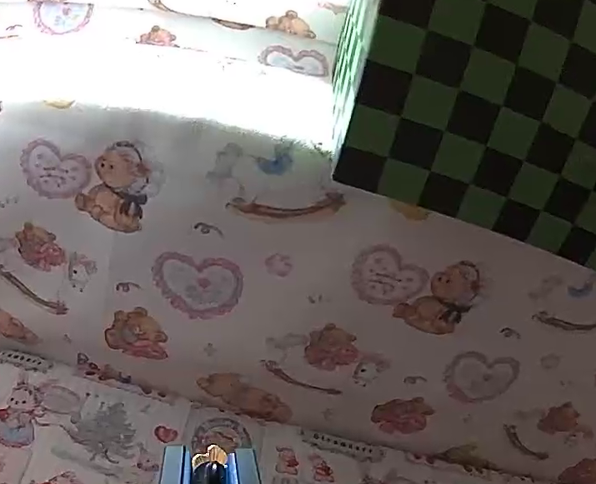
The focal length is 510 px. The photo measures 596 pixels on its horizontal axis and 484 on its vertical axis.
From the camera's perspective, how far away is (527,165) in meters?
0.142

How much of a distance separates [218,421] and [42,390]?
3.47 inches

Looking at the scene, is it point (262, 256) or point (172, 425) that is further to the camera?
point (172, 425)

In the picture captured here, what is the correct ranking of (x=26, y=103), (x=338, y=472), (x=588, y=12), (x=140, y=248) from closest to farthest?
(x=588, y=12)
(x=26, y=103)
(x=140, y=248)
(x=338, y=472)

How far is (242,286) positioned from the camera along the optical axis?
0.199 meters

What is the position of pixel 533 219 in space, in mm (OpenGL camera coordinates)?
(75, 10, -151)

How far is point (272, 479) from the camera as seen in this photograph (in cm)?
20.9

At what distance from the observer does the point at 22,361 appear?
228 mm

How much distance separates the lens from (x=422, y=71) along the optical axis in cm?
13.1

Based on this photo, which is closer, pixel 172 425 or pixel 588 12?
pixel 588 12

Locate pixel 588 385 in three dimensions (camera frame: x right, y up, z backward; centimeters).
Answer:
(14.4, -6.1, -21.3)

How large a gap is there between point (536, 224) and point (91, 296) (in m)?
0.178

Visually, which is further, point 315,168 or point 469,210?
point 315,168

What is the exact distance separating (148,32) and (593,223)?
225mm

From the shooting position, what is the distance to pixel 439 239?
0.182 meters

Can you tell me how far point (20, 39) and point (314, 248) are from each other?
0.638 ft

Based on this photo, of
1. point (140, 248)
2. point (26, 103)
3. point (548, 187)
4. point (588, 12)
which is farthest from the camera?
point (140, 248)

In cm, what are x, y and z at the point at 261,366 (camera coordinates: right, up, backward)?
(-1.6, -5.5, -22.0)

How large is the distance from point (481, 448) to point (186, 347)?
161 mm

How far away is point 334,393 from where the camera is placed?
0.226 metres

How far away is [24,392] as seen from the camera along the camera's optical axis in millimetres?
213

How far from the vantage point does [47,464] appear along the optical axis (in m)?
0.184

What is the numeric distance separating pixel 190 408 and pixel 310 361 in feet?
0.217
